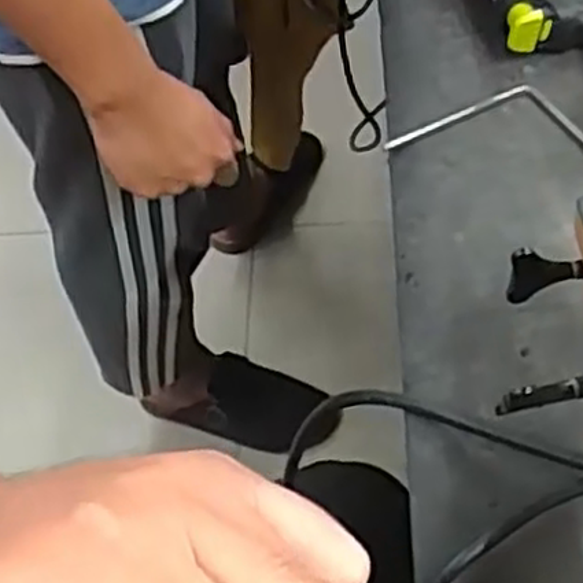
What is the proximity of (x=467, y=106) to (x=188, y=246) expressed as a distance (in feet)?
1.593

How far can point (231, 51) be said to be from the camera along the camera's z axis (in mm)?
1106

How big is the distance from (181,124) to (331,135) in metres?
0.916

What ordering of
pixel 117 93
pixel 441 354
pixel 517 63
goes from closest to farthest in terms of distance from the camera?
pixel 441 354 → pixel 517 63 → pixel 117 93

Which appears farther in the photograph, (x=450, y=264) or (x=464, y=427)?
(x=450, y=264)

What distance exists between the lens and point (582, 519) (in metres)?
0.354

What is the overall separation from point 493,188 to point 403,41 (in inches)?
5.62

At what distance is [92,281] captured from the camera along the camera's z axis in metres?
0.945

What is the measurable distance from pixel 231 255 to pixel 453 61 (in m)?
0.956

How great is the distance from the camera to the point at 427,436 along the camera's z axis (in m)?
0.387

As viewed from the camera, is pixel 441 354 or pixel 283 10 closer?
pixel 441 354

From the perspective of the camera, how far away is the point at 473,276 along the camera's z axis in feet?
1.433

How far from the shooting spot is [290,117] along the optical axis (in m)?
1.158

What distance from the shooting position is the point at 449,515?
1.200 ft

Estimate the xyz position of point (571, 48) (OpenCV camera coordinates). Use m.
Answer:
(0.161, -0.140, 0.525)

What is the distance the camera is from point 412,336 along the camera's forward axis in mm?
423

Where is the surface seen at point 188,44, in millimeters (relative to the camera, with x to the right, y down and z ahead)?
(-79, -194, 760)

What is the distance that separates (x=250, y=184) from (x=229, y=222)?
73 mm

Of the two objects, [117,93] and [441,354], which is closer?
[441,354]

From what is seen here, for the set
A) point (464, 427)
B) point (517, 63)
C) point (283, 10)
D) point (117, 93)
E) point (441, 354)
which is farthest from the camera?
point (283, 10)

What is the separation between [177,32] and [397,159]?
30.2 centimetres

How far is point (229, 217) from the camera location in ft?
4.668

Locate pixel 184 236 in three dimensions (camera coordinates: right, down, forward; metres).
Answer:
(-0.102, -0.053, 0.938)
